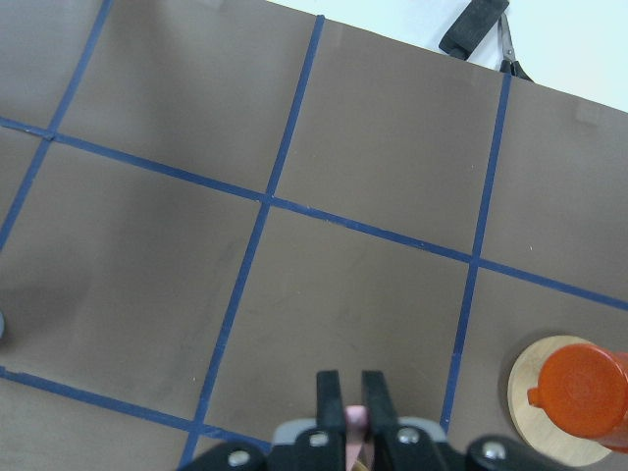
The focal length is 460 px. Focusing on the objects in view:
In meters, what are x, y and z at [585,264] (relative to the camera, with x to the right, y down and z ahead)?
(0.301, 0.032, 0.510)

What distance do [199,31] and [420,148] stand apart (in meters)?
0.288

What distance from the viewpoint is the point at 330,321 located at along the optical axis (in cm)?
47.1

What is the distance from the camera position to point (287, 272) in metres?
0.478

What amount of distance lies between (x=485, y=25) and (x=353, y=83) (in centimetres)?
24.0

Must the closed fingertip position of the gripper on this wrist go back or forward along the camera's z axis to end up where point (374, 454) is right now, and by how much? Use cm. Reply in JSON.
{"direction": "back", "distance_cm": 3.6}

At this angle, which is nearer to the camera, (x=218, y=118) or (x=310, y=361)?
(x=310, y=361)

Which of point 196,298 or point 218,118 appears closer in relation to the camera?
point 196,298

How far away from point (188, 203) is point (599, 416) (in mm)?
405

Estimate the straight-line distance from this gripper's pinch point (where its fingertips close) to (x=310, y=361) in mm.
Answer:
309

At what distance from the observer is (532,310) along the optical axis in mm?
493

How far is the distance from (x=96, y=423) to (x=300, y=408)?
194 mm

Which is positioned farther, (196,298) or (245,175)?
(245,175)

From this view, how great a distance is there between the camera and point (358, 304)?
47.7cm

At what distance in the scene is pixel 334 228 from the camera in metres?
0.492

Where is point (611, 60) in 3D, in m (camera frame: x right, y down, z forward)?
(0.417, -0.247, 0.639)

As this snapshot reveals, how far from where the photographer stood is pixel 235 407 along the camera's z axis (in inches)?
17.52

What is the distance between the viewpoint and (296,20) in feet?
1.781

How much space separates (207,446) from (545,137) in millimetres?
502

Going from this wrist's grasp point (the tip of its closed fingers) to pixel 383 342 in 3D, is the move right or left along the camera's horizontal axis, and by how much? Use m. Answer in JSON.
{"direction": "right", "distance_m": 0.058}

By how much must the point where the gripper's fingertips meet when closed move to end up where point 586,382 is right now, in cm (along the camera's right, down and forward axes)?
(18.3, 4.8, 16.7)

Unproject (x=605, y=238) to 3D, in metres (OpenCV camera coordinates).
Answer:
(0.330, 0.004, 0.519)

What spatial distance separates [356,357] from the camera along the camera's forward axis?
0.466 metres

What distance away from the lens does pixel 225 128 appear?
50.5cm

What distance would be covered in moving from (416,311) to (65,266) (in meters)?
0.362
